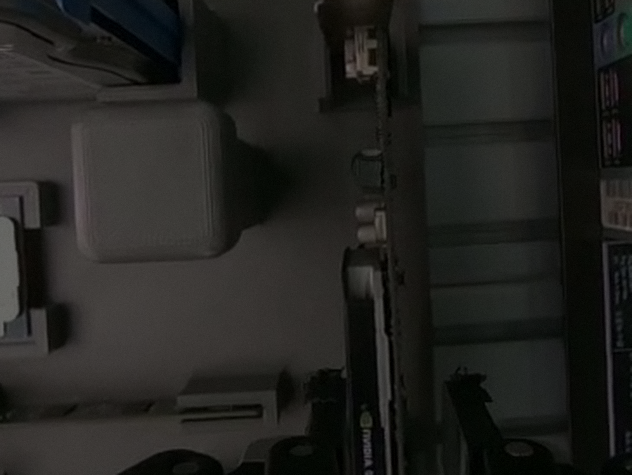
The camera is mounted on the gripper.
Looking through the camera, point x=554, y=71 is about 244mm away.
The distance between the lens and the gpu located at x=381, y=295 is 189mm.
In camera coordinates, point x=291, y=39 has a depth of 259mm.
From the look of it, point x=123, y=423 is 247mm from the camera.
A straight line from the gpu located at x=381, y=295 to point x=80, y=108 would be 144mm long.
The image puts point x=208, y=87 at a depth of 235mm.
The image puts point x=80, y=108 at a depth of 260mm.
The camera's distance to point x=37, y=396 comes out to 272mm.
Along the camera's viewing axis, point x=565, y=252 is 251mm out.
